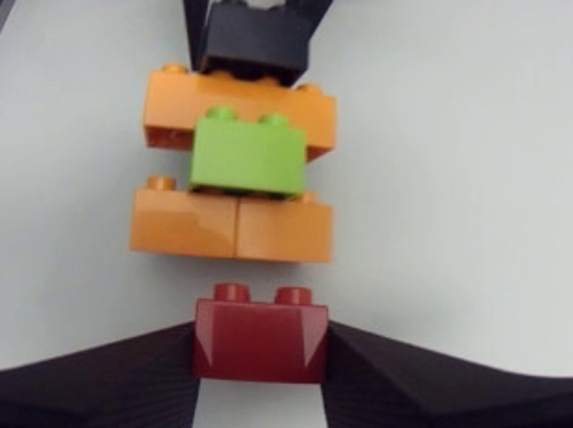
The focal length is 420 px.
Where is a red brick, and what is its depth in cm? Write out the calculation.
Position in the image: (262, 332)
Edges: (259, 380), (262, 300)
Size in the image = sqrt((262 - 259)**2 + (380 - 300)**2) = 80 px
True size ~ 2.1 cm
Depth = focal length * true size / size in the image = 420 * 2.1 / 80 = 11.0 cm
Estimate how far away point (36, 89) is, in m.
0.235
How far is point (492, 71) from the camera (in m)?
0.209
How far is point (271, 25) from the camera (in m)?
0.125
